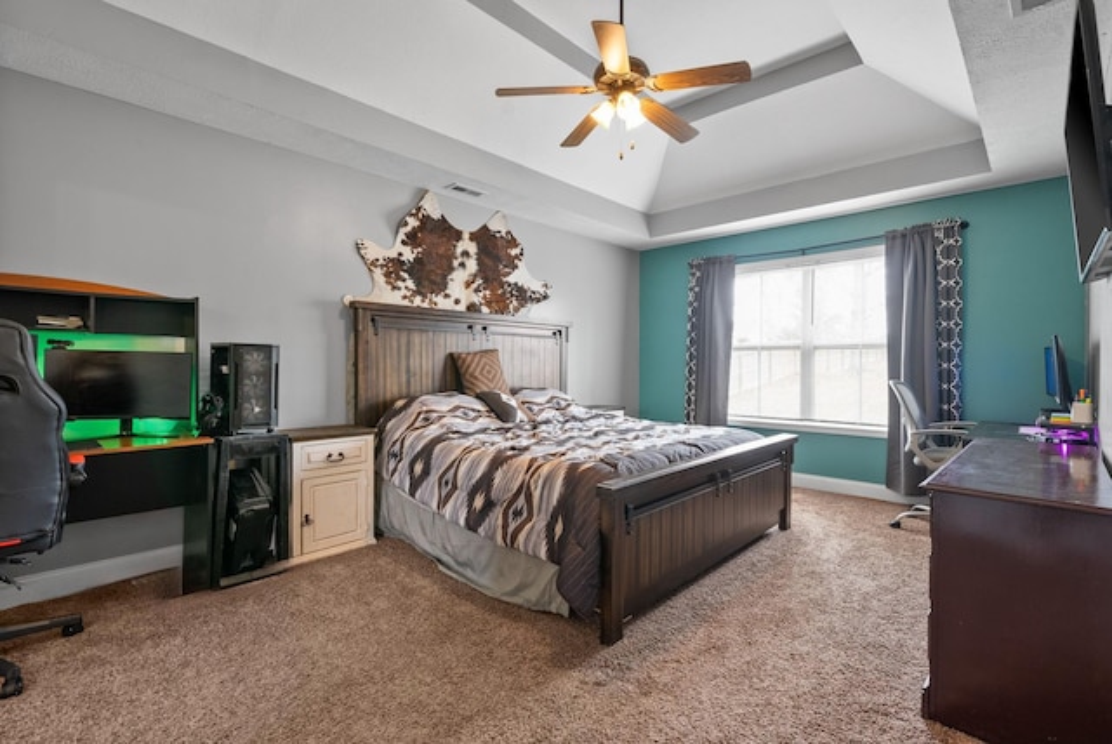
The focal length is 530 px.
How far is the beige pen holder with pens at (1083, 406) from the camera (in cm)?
301.8
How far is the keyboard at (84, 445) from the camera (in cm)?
243.4
